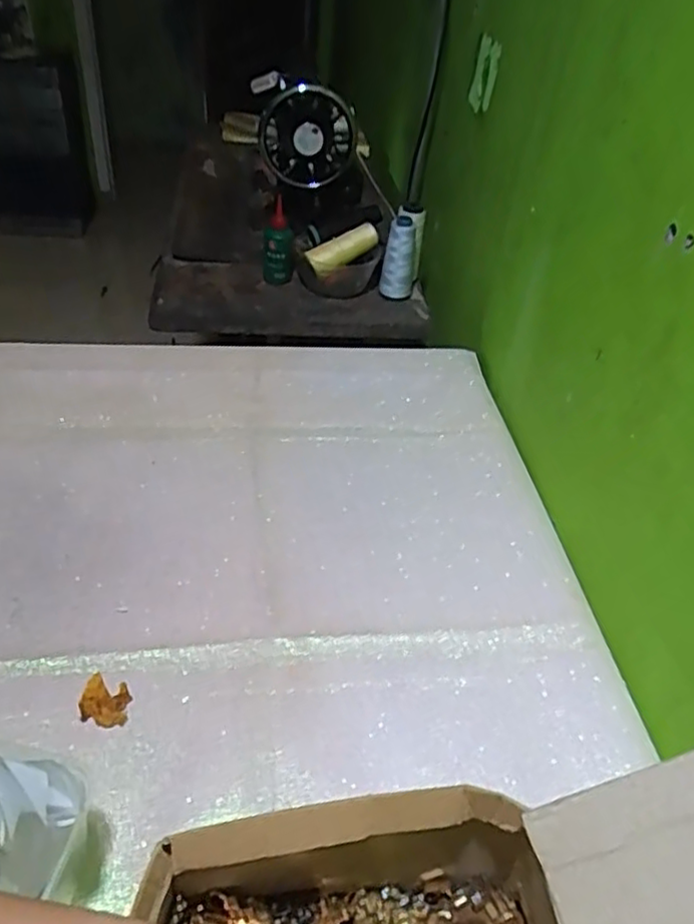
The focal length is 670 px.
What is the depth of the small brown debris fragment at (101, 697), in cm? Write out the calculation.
Opposite edges: (98, 673), (83, 722)
Actual span ≈ 3.7 cm
Apparent span = sqrt((98 - 83)^2 + (722 - 673)^2) = 51 px
Depth = focal length * actual span / apparent span = 670 * 3.7 / 51 = 48.6 cm
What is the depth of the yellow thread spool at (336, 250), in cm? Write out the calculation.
Opposite edges: (310, 266), (377, 232)
Actual span ≈ 10.9 cm
Apparent span = sqrt((377 - 310)^2 + (266 - 232)^2) = 75 px
Depth = focal length * actual span / apparent span = 670 * 10.9 / 75 = 97.4 cm
